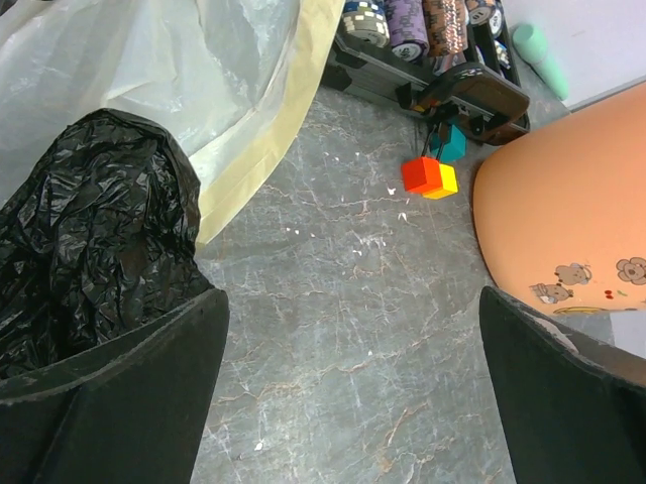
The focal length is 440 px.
In a straight line, how far is the trash bin at (628, 204) from the fingertips?
0.315 meters
Should you shift left or right to be lined up with the black trash bag at (55, 276)?
Left
How far does the black trash bag at (55, 276) lie from the point of view of this shot?
0.157 meters
